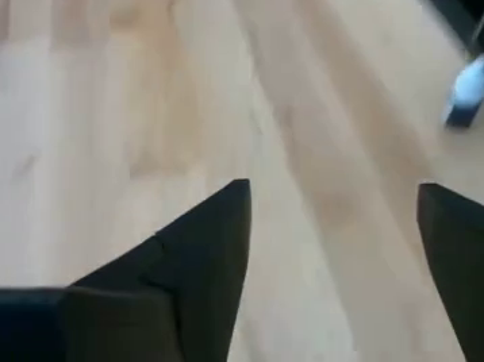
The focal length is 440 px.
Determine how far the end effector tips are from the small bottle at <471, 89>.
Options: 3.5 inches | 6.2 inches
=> 6.2 inches
